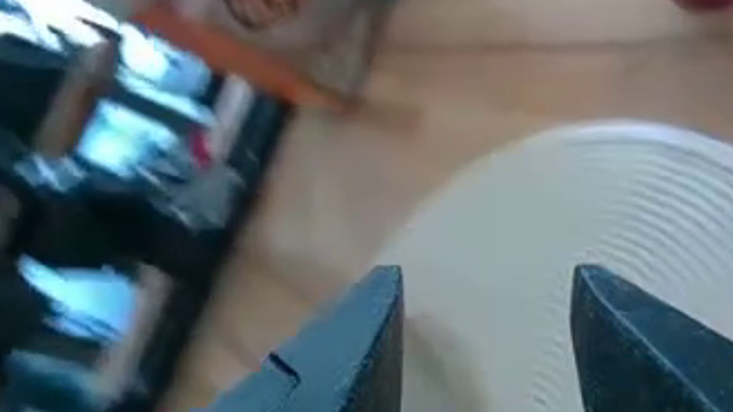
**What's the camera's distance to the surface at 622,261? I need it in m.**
About 0.339 m.

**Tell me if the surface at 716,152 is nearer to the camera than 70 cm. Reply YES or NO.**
YES.

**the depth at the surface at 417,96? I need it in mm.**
About 535 mm.

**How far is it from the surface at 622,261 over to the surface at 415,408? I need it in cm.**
About 15.1 cm.

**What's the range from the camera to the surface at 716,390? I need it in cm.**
About 6.7 cm.

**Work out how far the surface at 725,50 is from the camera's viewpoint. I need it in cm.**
About 33.6 cm.

